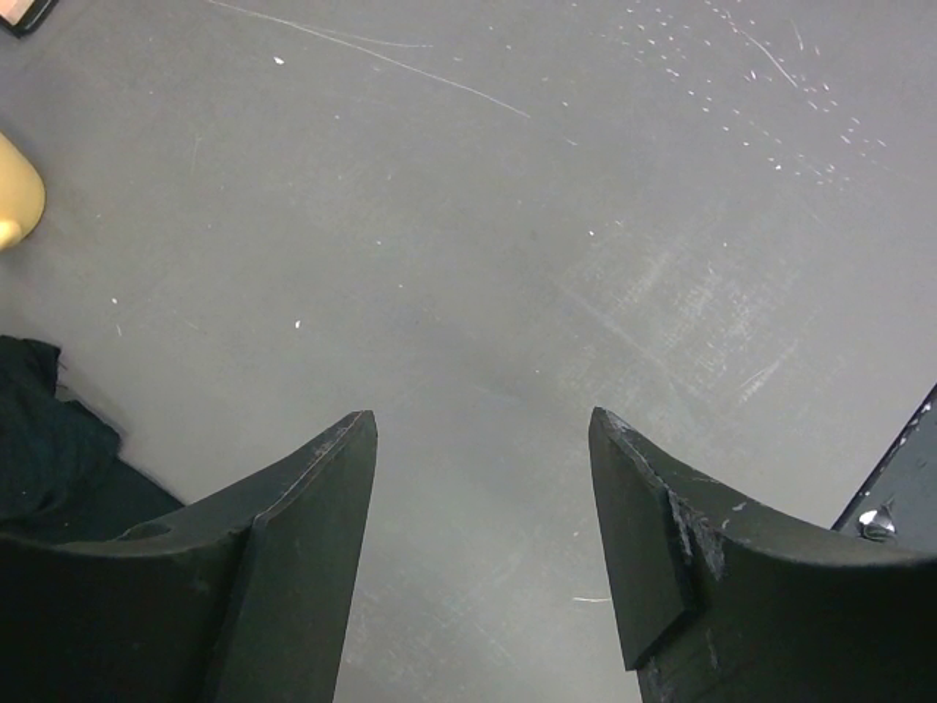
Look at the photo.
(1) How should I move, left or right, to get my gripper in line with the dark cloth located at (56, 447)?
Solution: left
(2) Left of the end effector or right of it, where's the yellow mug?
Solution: left
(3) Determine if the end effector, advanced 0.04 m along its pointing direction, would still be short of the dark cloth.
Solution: yes
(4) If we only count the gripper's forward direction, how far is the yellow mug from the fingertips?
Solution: 0.184 m
